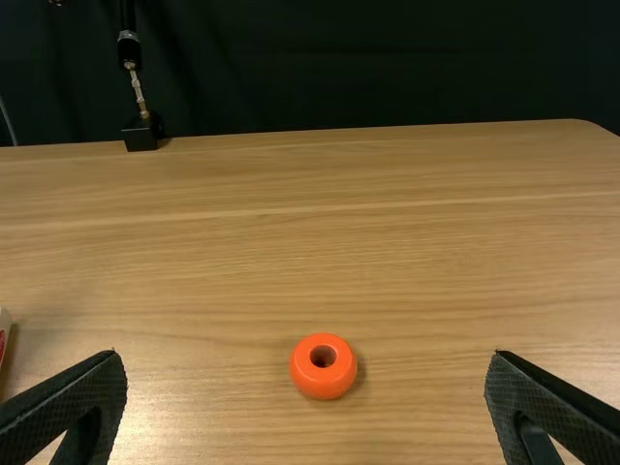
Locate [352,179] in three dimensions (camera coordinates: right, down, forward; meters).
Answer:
(0.060, -0.068, 0.469)

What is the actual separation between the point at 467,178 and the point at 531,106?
0.322 m

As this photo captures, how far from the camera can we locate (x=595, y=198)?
41.4cm

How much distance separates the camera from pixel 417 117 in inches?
26.65

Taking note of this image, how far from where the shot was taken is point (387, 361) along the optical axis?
259 mm

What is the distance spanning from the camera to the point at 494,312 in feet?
0.950

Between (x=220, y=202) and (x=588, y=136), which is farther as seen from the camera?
(x=588, y=136)

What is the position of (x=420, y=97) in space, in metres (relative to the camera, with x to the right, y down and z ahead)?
(0.205, -0.240, 0.657)

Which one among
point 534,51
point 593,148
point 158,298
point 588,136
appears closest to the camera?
point 158,298

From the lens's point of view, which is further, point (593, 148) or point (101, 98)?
point (101, 98)

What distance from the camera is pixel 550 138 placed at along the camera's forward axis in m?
0.549

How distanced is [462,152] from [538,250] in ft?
0.702

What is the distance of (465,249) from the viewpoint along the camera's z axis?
35.2cm

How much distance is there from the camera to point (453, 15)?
58.6cm

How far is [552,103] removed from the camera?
65.1 cm

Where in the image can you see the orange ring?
(308, 376)

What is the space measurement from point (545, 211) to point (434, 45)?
1.182 ft

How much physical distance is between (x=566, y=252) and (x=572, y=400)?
0.338 m
